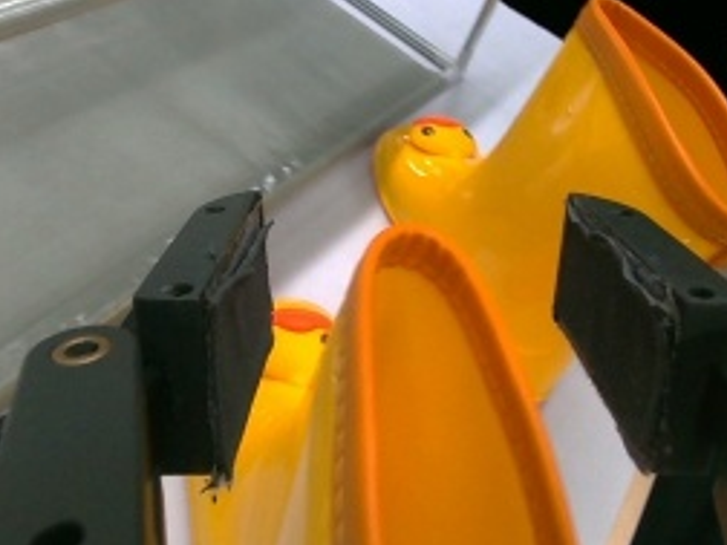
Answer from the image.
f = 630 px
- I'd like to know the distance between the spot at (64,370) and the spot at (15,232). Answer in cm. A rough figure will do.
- Approx. 31 centimeters.
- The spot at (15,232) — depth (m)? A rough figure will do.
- Approx. 0.34 meters.
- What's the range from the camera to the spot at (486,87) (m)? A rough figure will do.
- Approx. 0.53 meters.
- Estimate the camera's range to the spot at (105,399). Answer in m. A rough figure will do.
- Approx. 0.07 meters.
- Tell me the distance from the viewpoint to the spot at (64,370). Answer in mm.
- Approx. 70 millimeters.
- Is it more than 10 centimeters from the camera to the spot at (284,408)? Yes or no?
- Yes.
